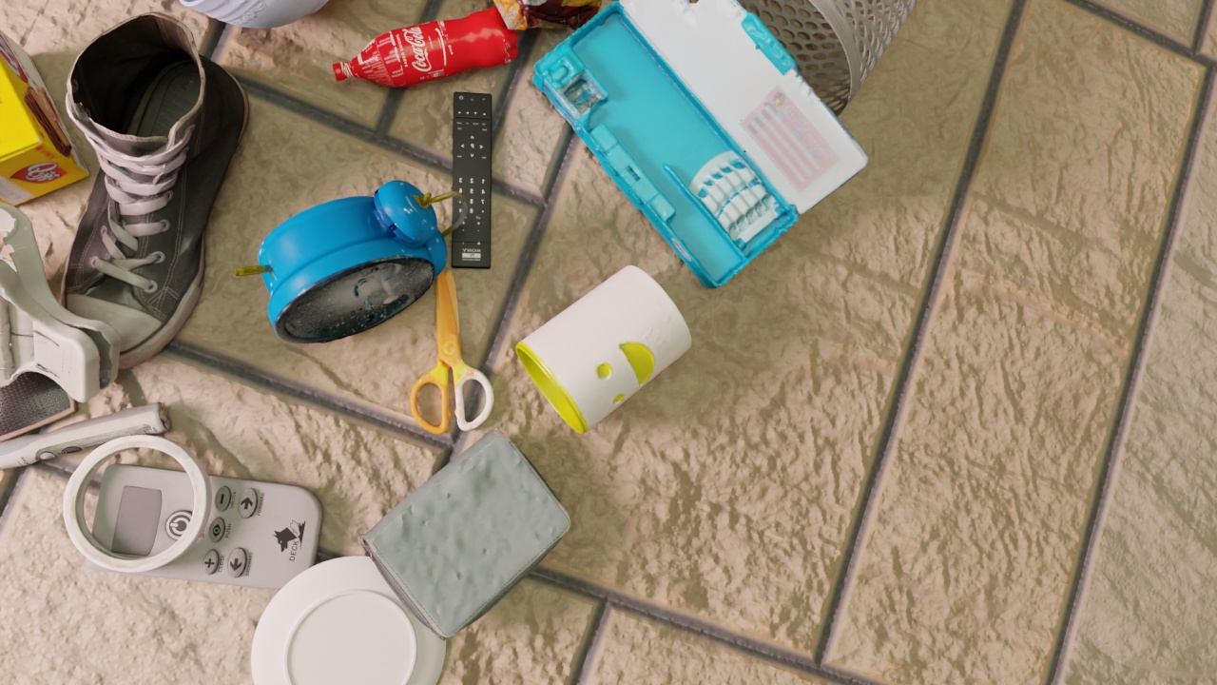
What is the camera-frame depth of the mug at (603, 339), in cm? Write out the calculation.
Edges: (542, 396), (670, 297)
Physical size across the line of sight ≈ 12.0 cm
Apparent size = √((670 - 542)² + (396 - 297)²) = 162 px
Focal length ≈ 870 px
Distance = focal length × physical size / apparent size = 870 × 12.0 / 162 = 64.4 cm
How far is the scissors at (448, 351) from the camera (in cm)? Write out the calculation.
Edges: (436, 279), (485, 421)
Physical size across the line of sight ≈ 11.5 cm
Apparent size = √((485 - 436)² + (421 - 279)²) = 150 px
Distance = focal length × physical size / apparent size = 870 × 11.5 / 150 = 66.7 cm
